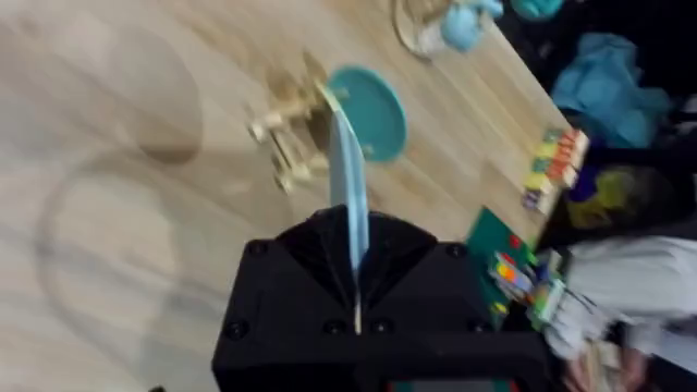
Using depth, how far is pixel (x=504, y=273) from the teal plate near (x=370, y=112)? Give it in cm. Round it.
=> 33
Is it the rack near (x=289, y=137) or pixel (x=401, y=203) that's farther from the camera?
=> pixel (x=401, y=203)
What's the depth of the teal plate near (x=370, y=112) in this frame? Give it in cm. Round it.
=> 41
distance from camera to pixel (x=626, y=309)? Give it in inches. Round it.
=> 45
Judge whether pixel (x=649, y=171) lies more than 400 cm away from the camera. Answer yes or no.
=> No
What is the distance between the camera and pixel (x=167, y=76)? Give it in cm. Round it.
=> 38
